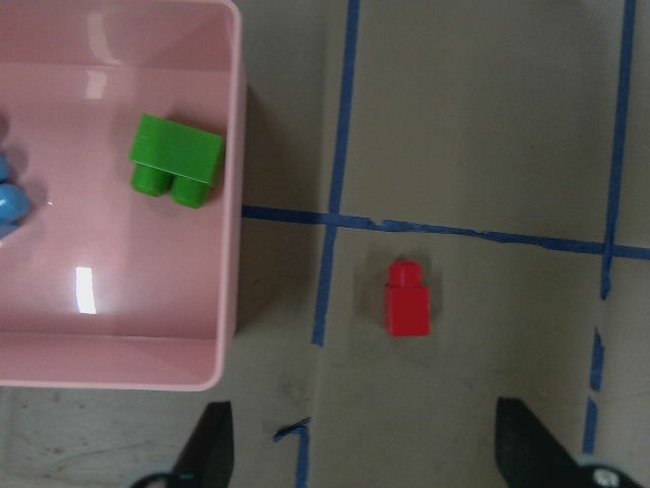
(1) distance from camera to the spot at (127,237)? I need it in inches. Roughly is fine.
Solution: 15 in
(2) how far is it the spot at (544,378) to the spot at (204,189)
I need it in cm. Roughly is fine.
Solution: 32 cm
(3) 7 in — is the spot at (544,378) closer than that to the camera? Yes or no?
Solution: no
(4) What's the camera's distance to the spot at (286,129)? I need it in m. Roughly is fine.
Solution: 0.39 m
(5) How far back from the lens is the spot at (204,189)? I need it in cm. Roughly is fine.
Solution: 36 cm
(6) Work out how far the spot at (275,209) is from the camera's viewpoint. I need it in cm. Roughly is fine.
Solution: 39 cm
